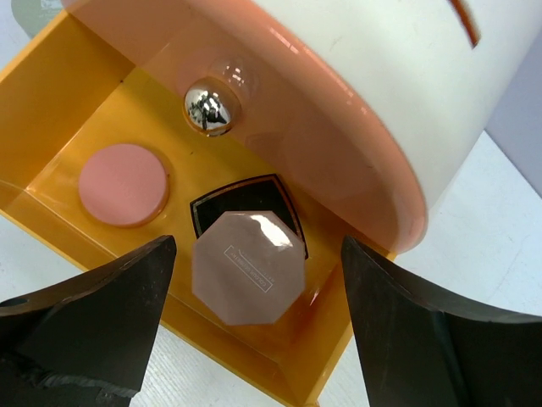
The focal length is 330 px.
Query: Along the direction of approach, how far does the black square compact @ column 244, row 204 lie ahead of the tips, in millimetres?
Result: Approx. 58 millimetres
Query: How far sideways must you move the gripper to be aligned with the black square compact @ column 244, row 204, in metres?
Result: 0.012 metres to the left
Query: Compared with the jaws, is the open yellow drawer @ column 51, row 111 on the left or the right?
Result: Left
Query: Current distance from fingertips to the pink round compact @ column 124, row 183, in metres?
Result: Approx. 0.113 metres
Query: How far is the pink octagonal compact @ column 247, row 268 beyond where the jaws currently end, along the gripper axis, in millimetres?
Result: Approx. 9 millimetres
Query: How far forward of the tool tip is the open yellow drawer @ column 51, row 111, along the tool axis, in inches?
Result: Approx. 3.5 inches
